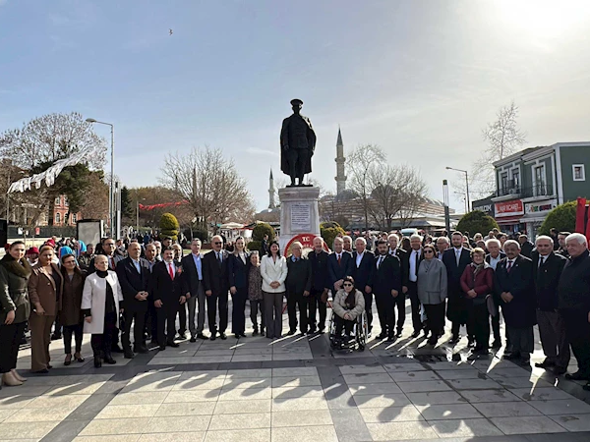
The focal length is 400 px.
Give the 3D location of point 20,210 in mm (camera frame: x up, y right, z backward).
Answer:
(898, -23983, -34911)

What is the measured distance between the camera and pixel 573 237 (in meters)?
4.99

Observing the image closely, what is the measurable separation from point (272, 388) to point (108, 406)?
186 centimetres

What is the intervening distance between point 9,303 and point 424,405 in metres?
5.16

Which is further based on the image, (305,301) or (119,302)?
(305,301)

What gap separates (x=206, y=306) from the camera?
7.76 m

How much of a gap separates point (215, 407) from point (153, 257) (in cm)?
337

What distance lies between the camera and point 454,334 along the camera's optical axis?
7.08 meters

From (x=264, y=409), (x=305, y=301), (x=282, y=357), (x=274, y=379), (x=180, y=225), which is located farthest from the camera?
(x=180, y=225)

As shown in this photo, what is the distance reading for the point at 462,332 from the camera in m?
7.74

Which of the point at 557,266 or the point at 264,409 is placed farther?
the point at 557,266

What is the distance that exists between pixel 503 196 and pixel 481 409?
1390 inches

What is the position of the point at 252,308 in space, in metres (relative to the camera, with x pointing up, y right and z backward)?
(-1.68, -0.82, -7.64)

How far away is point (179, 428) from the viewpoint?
390cm

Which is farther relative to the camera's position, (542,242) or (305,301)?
(305,301)

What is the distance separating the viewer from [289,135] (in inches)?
436

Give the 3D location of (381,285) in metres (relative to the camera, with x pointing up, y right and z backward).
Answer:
(-1.15, 1.53, -7.16)

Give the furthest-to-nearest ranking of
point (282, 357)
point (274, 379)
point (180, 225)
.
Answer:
point (180, 225), point (282, 357), point (274, 379)

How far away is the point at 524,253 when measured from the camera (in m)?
9.33

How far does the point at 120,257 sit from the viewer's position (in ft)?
26.8

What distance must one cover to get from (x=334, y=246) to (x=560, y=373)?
3.88 metres

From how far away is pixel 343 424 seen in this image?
3.95m

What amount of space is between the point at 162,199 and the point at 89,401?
50.7 metres
